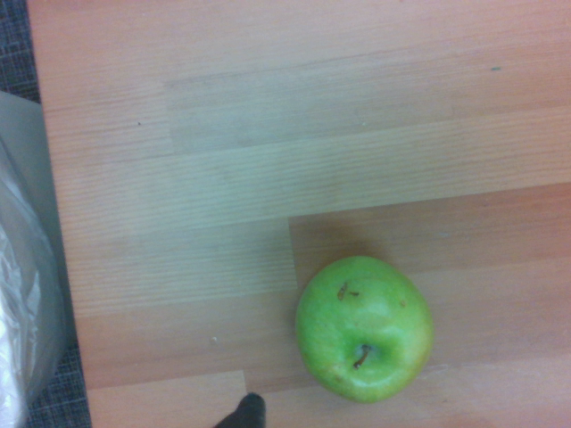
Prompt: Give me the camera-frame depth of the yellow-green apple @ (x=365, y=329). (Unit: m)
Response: 0.248 meters

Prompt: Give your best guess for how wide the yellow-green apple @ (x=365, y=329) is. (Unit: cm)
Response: 6.6 centimeters

